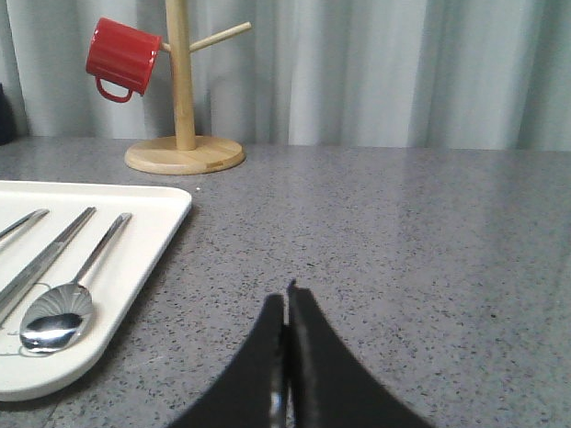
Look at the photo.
camera distance difference point (114, 172) vs point (36, 182) - 7.9 centimeters
farther from viewpoint point (467, 45) vs point (187, 326) - point (467, 45)
camera range to point (504, 117) - 65.3 centimeters
point (477, 148) camera range - 67.5 centimeters
measured depth of point (164, 102) - 65.7 centimeters
